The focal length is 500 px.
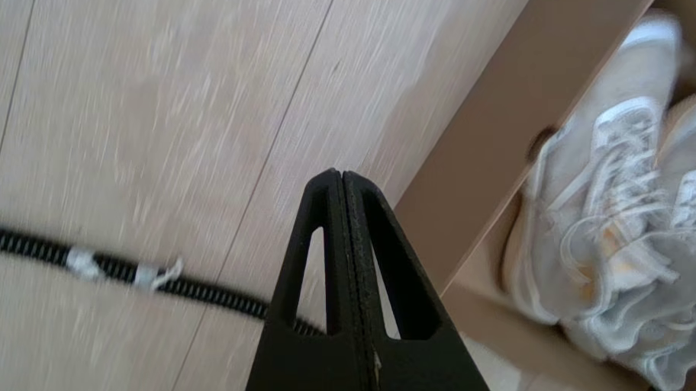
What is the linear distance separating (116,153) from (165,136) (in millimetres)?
45

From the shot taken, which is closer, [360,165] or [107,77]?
[107,77]

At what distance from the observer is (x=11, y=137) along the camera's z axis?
1.253 ft

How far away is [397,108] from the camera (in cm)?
45.0

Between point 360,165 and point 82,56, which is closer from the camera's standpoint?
point 82,56

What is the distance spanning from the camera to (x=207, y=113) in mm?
414

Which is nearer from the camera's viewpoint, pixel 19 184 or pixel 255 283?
pixel 19 184

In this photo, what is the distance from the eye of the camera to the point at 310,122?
1.436 ft

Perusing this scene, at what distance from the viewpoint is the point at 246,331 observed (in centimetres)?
49.7

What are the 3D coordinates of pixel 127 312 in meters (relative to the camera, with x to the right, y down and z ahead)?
(-0.217, 0.114, 0.460)

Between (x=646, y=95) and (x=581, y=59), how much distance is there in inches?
4.50

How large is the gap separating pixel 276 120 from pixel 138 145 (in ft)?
0.40

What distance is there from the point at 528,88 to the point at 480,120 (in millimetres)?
48

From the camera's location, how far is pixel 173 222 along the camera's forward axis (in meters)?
0.44

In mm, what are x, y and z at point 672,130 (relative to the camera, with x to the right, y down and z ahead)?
(279, -56, 465)

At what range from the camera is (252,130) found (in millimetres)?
429

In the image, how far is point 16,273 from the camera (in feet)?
1.38

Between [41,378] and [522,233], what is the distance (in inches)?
19.23

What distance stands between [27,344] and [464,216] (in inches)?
16.54

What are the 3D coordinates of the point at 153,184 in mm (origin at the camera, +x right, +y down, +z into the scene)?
(-175, -10, 425)

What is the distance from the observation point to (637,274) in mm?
437
